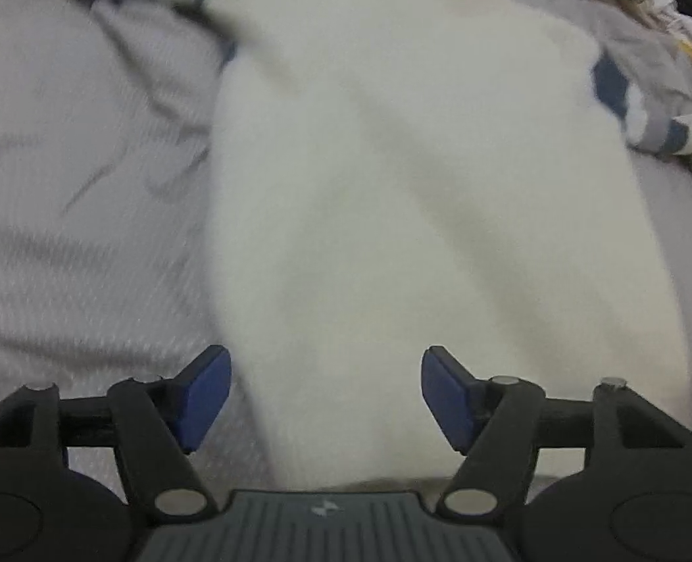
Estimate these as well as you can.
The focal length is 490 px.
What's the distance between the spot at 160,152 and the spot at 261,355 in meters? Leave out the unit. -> 0.153
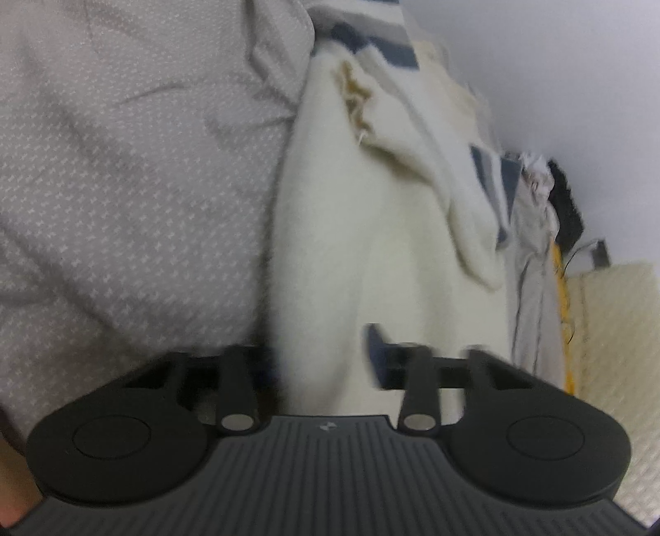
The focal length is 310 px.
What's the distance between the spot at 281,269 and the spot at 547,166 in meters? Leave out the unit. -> 1.310
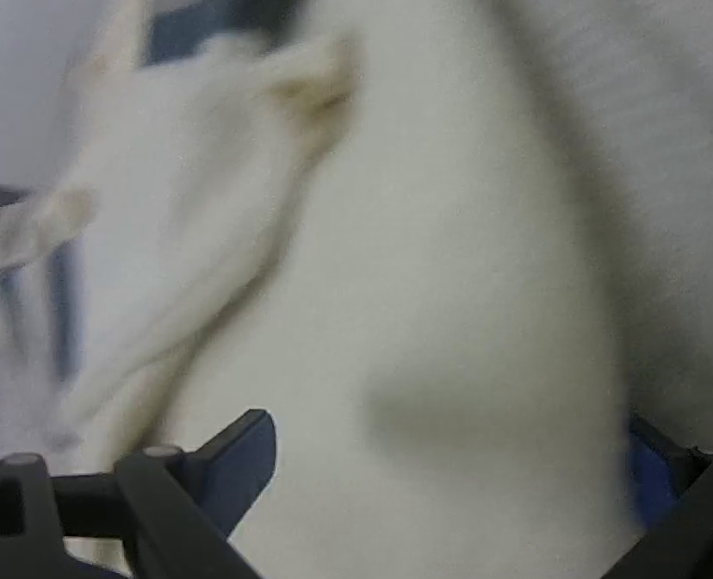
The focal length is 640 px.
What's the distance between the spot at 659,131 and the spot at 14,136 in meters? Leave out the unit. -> 1.472
